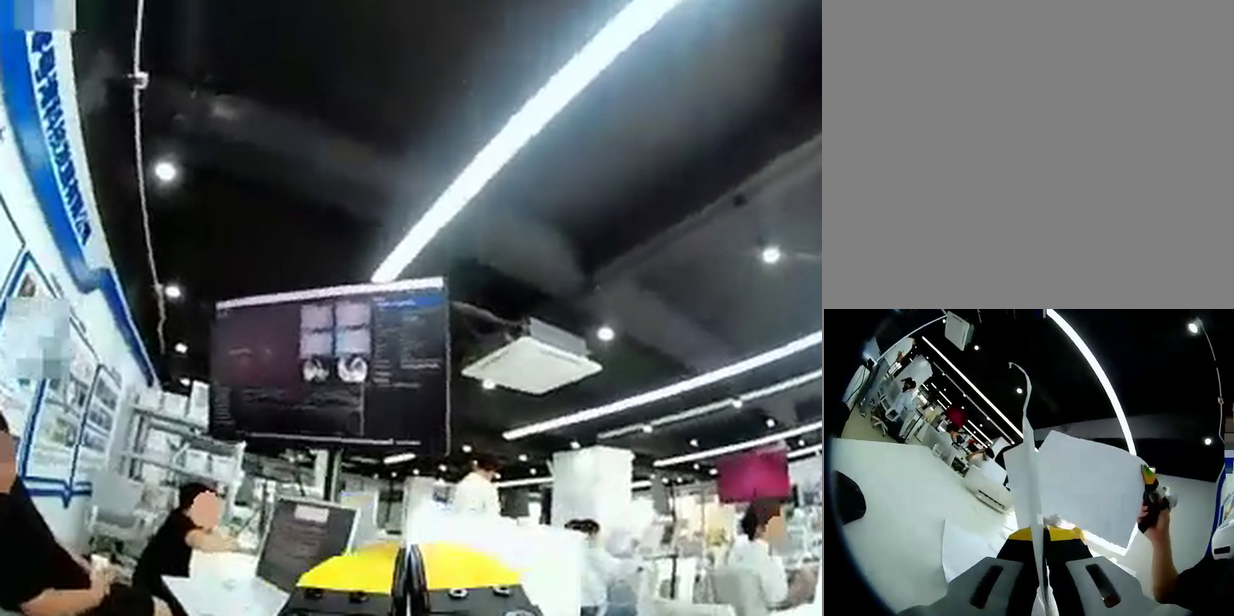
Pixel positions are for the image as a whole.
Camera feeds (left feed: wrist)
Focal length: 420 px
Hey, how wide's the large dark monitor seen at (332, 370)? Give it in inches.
Around 12.8 in across.

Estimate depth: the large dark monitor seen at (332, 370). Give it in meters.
0.883 m, roughly.

